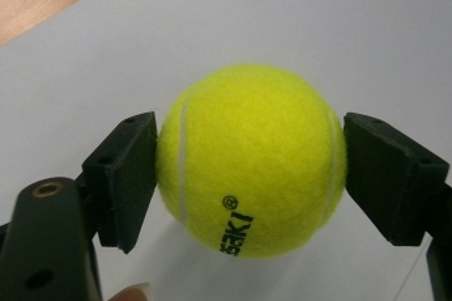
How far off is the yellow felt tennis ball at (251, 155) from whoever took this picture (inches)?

That's 3.3 inches.

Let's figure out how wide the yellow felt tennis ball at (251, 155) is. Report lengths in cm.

The yellow felt tennis ball at (251, 155): about 6.6 centimetres.

